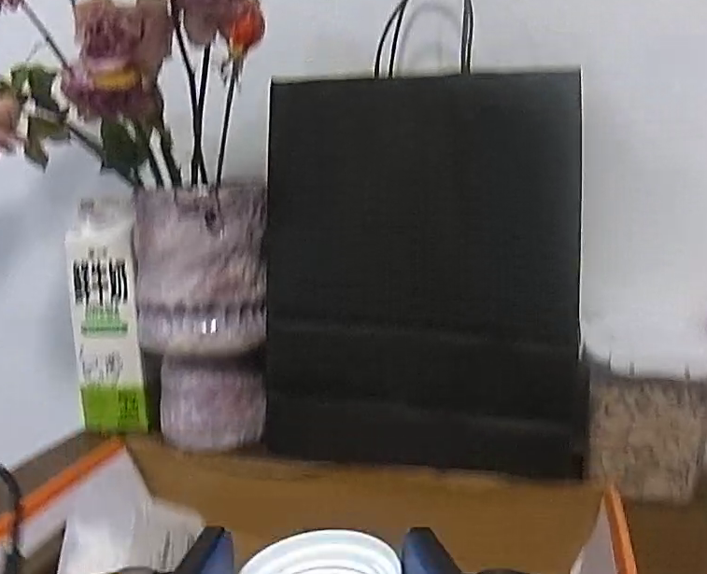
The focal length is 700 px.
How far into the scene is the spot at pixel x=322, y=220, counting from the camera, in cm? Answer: 55.4 cm
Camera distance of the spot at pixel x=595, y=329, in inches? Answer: 21.7 in
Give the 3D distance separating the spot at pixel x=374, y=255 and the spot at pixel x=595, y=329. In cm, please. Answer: 19.2 cm
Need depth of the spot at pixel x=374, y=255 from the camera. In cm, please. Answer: 54.3 cm
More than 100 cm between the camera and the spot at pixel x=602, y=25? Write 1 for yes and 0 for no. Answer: 0
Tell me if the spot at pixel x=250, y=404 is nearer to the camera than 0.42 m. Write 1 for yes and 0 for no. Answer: 0
